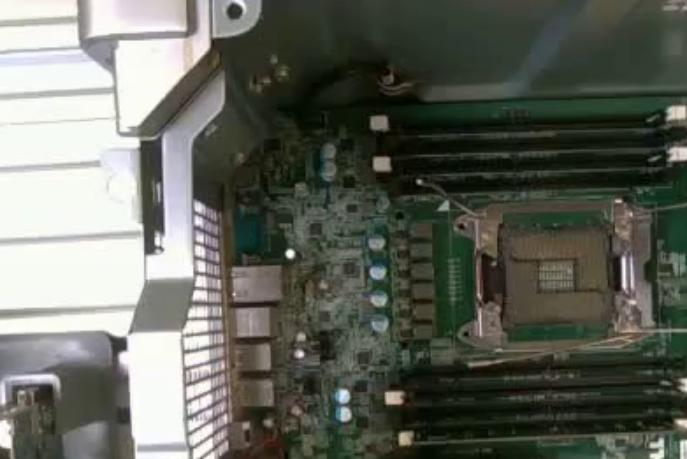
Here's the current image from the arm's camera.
> What's the minimum gripper opening that fits around the CPU socket at pixel 559,264? (Unit: metres) Answer in JSON.
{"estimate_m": 0.083}
> At what distance from the camera does the CPU socket at pixel 559,264 appear? (Unit: metres) Answer in JSON.
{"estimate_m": 0.355}
